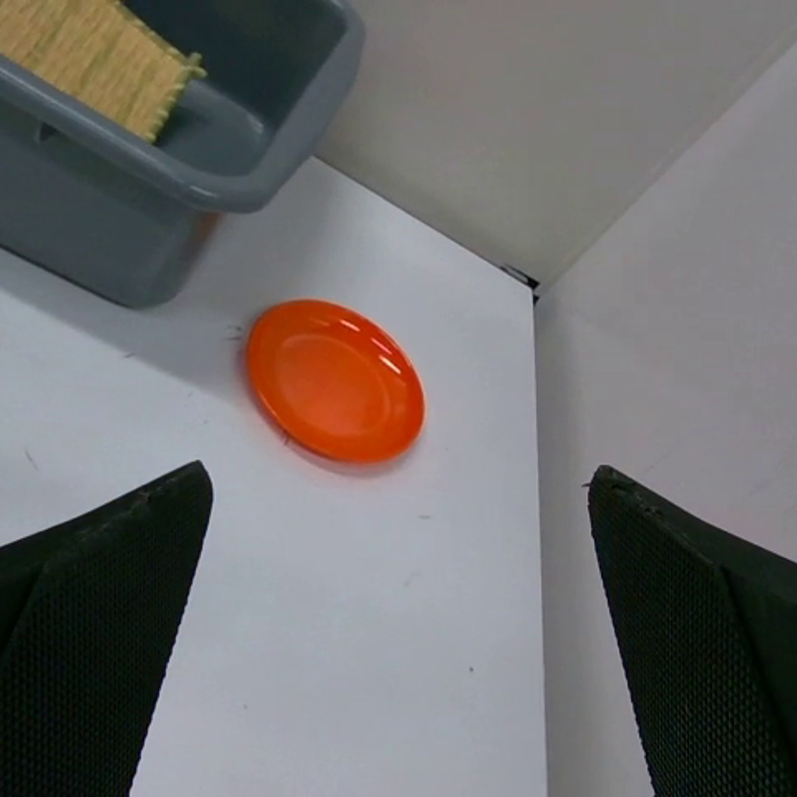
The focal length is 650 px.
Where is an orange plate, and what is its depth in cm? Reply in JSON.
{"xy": [332, 377], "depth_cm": 51.9}
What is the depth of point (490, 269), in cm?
75.6
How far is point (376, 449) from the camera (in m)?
0.497
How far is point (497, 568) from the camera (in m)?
0.502
